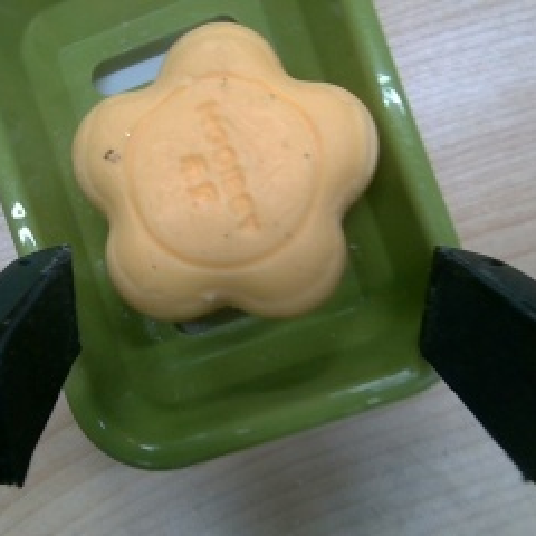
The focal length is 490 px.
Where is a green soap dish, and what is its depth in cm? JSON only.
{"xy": [186, 391], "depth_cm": 13.0}
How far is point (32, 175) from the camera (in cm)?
12.0
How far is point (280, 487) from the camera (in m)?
0.140
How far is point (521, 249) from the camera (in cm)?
13.3
